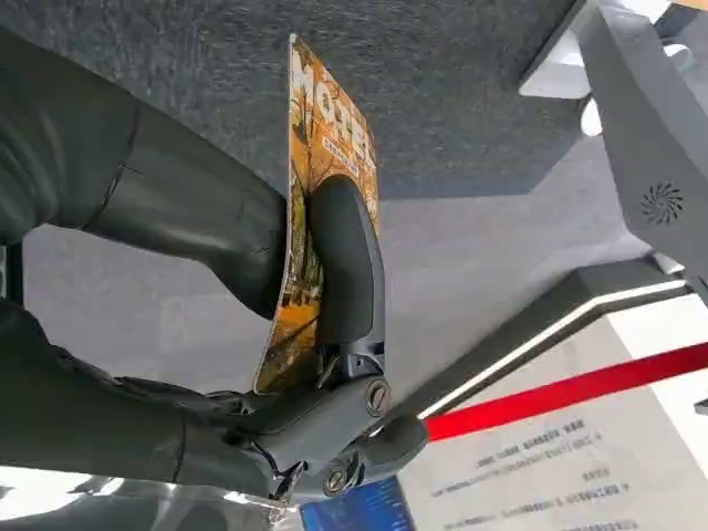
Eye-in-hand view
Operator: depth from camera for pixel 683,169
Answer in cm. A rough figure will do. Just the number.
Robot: 104
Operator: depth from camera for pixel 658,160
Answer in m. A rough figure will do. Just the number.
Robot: 1.08
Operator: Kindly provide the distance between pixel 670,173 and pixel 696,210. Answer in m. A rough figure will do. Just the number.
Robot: 0.10
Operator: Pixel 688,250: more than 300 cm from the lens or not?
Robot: no
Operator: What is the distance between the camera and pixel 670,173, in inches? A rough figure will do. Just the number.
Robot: 42
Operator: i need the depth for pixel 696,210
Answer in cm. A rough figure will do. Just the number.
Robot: 103
